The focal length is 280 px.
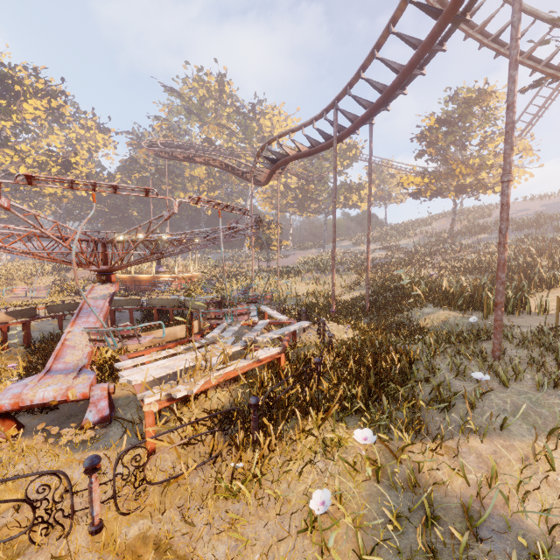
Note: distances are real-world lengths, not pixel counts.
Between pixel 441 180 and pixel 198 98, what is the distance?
59.6m

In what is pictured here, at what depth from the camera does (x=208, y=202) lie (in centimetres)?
620

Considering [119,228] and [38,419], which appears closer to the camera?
[38,419]

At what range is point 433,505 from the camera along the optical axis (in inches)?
105

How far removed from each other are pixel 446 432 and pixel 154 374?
15.6 feet

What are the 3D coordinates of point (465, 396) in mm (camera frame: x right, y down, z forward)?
(2946, 1859, 4457)

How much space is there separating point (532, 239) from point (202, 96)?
63.3m

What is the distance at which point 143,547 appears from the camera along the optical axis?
110 inches

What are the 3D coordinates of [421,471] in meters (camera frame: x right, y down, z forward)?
(1.66, 2.24, 3.28)

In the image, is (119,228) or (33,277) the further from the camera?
(119,228)

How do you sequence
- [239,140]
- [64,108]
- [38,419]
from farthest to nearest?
[239,140]
[64,108]
[38,419]

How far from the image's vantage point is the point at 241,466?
11.2 ft

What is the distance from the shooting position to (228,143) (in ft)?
195

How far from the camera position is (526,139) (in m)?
26.5

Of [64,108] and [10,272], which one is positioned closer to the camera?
[10,272]

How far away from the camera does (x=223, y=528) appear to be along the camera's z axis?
9.43 feet

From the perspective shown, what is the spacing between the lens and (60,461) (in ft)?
12.2

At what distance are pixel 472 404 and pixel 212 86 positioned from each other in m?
72.5

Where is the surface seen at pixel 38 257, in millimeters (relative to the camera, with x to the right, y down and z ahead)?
(-6656, -614, 7703)

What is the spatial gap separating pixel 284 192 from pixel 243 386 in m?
59.4

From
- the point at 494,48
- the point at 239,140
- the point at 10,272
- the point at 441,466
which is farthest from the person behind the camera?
the point at 239,140

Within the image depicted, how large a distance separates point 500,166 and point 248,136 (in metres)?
45.2

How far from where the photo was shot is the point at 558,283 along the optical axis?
1512 cm
